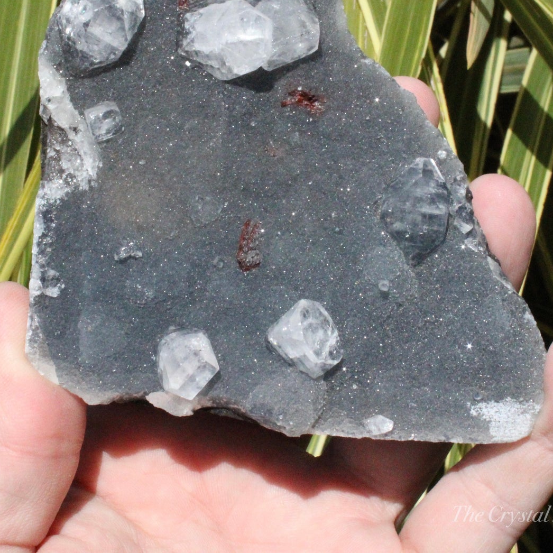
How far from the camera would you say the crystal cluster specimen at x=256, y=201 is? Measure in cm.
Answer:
25.7 centimeters
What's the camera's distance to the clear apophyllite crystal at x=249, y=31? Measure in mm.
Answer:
249 millimeters
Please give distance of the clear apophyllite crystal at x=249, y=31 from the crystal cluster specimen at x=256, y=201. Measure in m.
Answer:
0.037 meters
